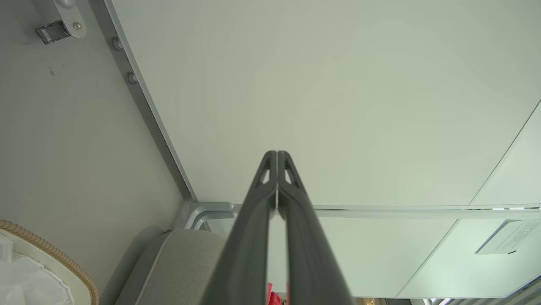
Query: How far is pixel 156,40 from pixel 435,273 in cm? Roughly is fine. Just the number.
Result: 166
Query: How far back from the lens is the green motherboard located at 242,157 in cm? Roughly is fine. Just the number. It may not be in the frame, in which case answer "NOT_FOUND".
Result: NOT_FOUND
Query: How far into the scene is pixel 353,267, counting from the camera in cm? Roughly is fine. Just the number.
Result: 111
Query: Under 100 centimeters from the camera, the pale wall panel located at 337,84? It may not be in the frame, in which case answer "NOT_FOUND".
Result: yes
